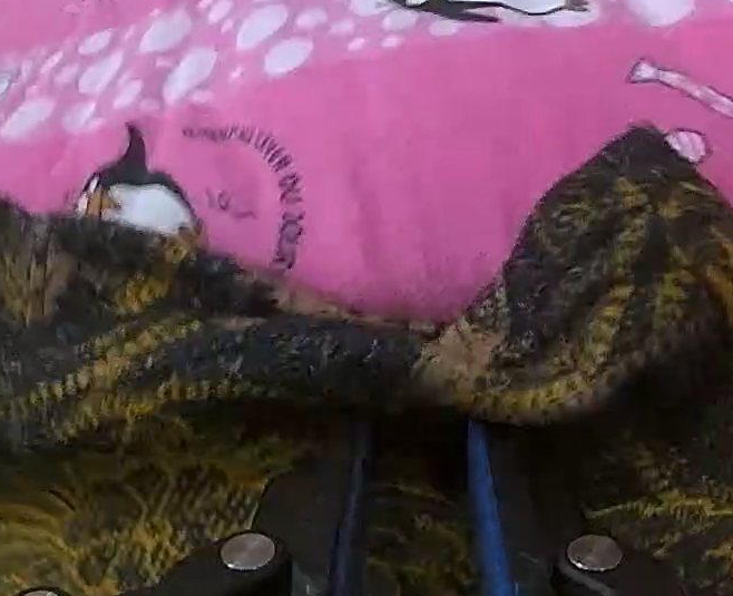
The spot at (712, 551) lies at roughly 0.09 m from the camera.
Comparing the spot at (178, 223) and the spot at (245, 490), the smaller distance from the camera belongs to the spot at (245, 490).
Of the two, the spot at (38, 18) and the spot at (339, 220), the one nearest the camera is the spot at (339, 220).
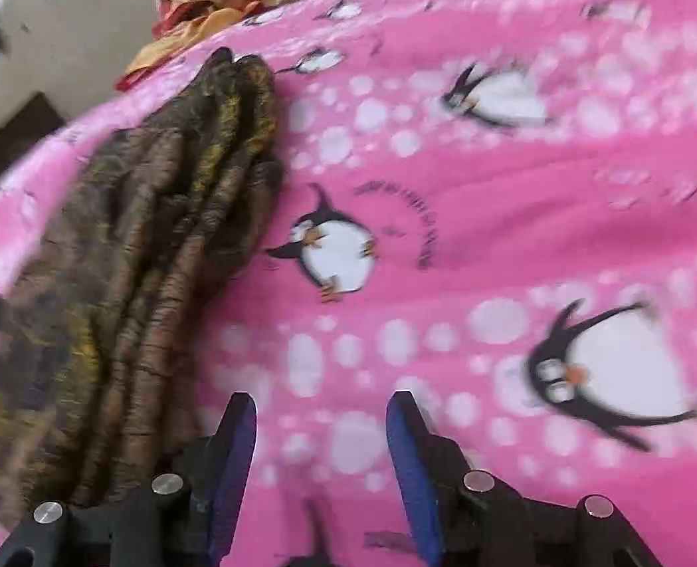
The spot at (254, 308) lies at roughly 0.17 m from the camera.
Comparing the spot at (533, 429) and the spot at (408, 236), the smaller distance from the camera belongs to the spot at (533, 429).
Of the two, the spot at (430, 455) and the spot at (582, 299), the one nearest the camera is the spot at (430, 455).
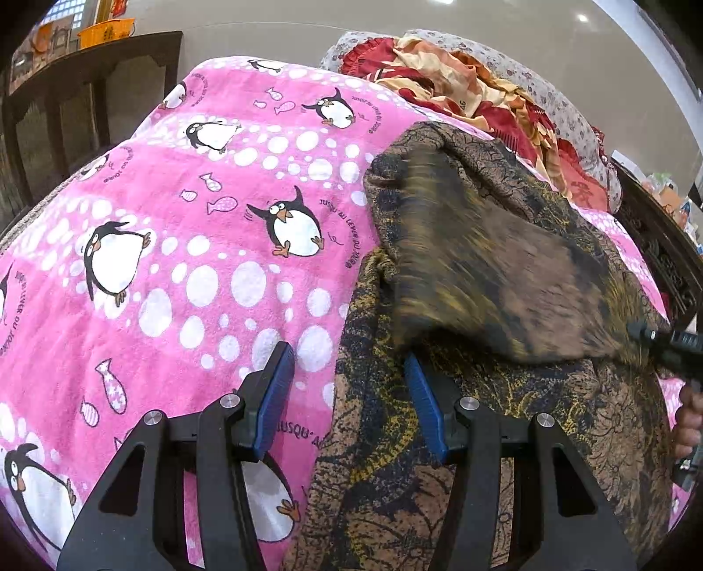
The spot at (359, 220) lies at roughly 0.18 m from the camera.
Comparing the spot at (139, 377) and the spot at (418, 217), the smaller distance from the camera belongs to the spot at (139, 377).
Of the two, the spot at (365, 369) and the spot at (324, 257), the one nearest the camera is the spot at (365, 369).
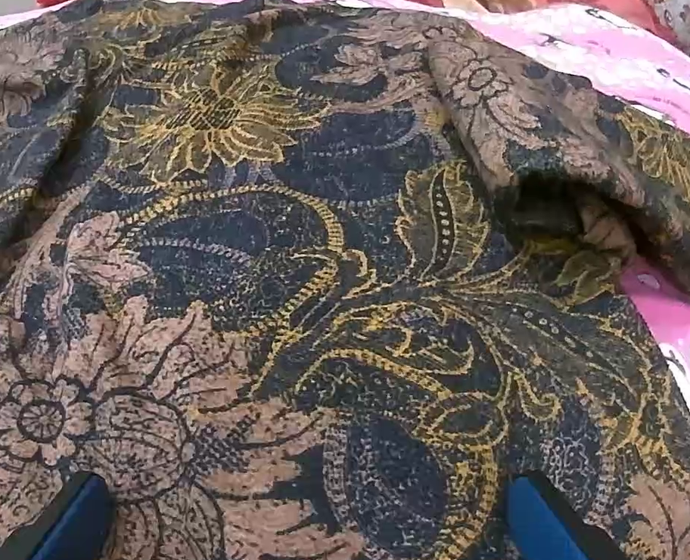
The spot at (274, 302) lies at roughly 0.13 m from the camera.
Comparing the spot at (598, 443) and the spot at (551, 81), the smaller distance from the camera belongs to the spot at (598, 443).
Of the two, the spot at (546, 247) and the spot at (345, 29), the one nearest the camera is the spot at (546, 247).
